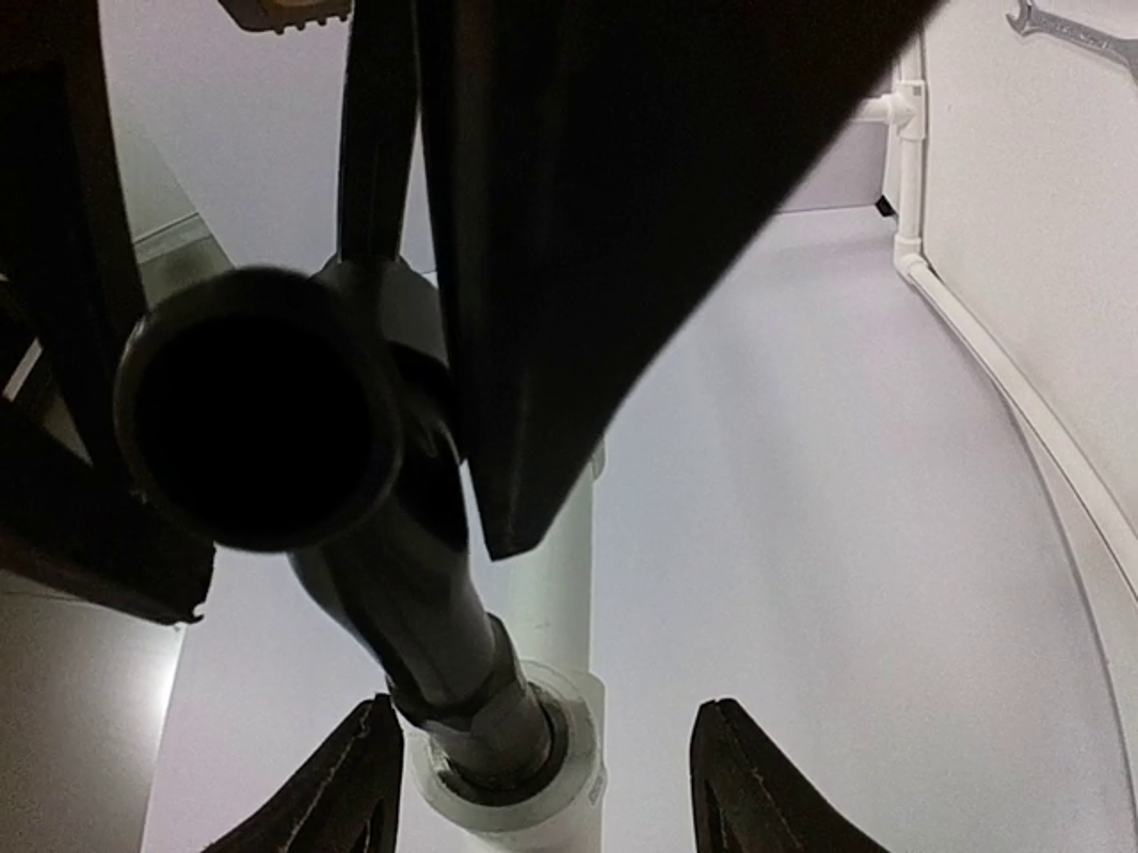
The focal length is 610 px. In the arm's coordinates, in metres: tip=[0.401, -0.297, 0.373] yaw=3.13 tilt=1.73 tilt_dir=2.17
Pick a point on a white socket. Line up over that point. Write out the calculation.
White socket: pixel (534, 818)
Going straight down, the gripper lands at: (549, 731)
Offset right in the picture ≈ 0.017 m, after correcting for the viewing angle (in raw pixels, the point is left of the landing spot)
Offset up in the picture ≈ 0.019 m, after correcting for the viewing angle (in raw pixels, the point is below the landing spot)
Picture right, in the arm's axes = (cos(yaw), sin(yaw)) = (cos(3.13), sin(3.13)) = (-1.000, 0.012)
Picture up, in the arm's axes = (-sin(yaw), cos(yaw)) = (-0.012, -1.000)
Move = offset right · picture right + offset up · picture up = 0.017 · (-1.000, 0.012) + 0.019 · (-0.012, -1.000) = (-0.017, -0.019) m
Target = tip + move = (0.401, -0.297) + (-0.017, -0.019) = (0.384, -0.316) m
Distance to move = √((-0.017)² + (-0.019)²) = 0.025 m
Lined up before moving (within 0.02 m)? 0.025 ≥ 0.02, so no
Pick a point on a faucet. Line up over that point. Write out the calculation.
Faucet: pixel (427, 622)
Going straight down, the gripper lands at: (549, 731)
Offset right in the picture ≈ -0.042 m
Offset up in the picture ≈ -0.012 m, after correcting for the viewing angle (in raw pixels, the point is above the landing spot)
Picture right, in the arm's axes = (cos(yaw), sin(yaw)) = (cos(3.13), sin(3.13)) = (-1.000, 0.012)
Picture up, in the arm's axes = (-sin(yaw), cos(yaw)) = (-0.012, -1.000)
Move = offset right · picture right + offset up · picture up = -0.042 · (-1.000, 0.012) + (-0.012) · (-0.012, -1.000) = (0.042, 0.011) m
Target = tip + move = (0.401, -0.297) + (0.042, 0.011) = (0.443, -0.286) m
Distance to move = √(0.042² + 0.011²) = 0.043 m
Lined up before moving (within 0.02 m)? 0.043 ≥ 0.02, so no
